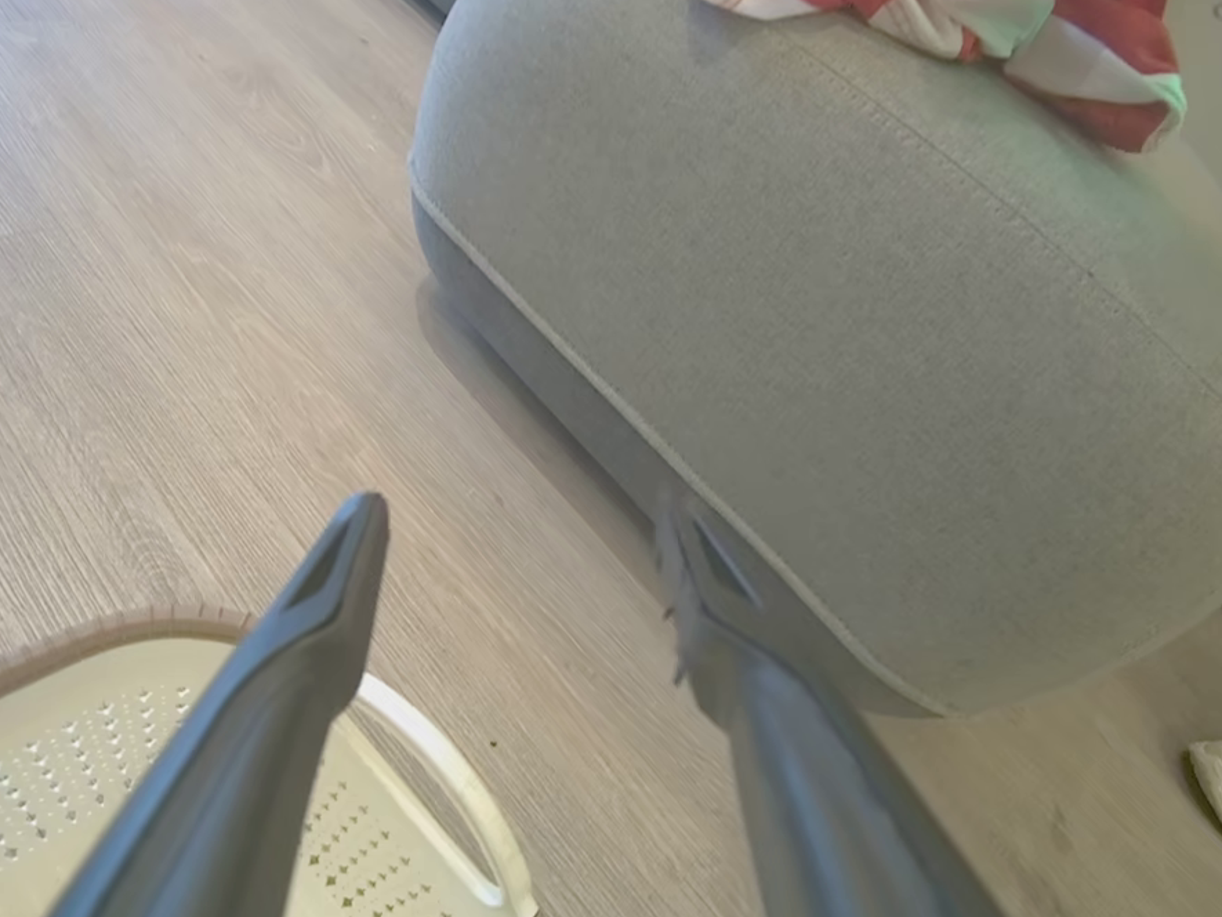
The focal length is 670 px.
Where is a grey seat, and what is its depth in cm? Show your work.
Pixel: (863, 356)
Edges: (699, 496), (1007, 86)
Size in pixels = √((1007 − 699)² + (496 − 86)²) = 513 px
Real size ≈ 27.6 cm
Distance from the camera = focal length × real size / size in pixels = 670 × 27.6 / 513 = 36.0 cm
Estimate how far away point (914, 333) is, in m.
0.33
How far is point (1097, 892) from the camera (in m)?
0.52
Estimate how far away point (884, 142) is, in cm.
32.5
